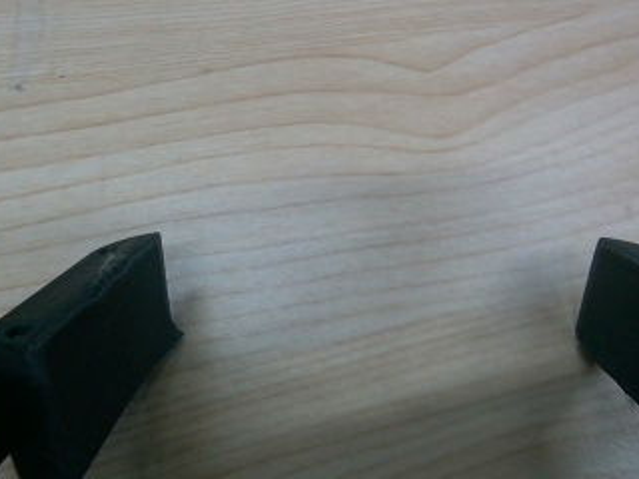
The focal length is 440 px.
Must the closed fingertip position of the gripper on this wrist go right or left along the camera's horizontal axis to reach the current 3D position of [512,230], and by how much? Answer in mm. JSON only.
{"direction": "right", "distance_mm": 35}

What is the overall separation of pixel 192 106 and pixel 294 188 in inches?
1.60

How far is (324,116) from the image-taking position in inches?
4.83

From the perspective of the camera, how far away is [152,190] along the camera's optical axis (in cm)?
11.3

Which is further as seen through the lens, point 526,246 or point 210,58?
point 210,58

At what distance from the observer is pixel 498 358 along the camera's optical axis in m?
0.093

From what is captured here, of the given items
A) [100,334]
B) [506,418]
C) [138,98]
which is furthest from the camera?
[138,98]

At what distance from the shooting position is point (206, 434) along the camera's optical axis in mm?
88

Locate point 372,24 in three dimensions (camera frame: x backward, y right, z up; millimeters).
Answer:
(-139, 17, 69)

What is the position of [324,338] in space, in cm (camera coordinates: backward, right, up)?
(-9.6, 0.1, -2.2)

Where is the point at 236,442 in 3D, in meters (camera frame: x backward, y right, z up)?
(-0.088, -0.017, -0.041)

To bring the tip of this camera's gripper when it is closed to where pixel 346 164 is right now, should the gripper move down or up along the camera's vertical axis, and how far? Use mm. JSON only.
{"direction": "up", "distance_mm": 28}

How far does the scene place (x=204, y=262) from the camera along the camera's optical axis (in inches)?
4.11

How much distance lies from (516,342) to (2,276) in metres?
0.119

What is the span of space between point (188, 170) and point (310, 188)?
3.3 centimetres

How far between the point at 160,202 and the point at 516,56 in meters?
0.114

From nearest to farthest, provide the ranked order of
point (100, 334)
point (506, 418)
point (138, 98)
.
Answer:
point (100, 334), point (506, 418), point (138, 98)

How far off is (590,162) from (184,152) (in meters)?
0.110

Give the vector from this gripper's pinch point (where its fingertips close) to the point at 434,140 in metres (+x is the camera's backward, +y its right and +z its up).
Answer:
(-0.005, 0.018, 0.035)

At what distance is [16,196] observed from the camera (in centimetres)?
11.3

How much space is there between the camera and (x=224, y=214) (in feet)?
0.360

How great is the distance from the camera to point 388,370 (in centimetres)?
9.3

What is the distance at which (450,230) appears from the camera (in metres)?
0.107

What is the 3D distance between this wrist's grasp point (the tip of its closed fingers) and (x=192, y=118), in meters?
0.065

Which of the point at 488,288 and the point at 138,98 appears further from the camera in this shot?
the point at 138,98

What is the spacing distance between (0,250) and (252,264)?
0.202 ft

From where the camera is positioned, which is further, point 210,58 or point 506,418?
point 210,58
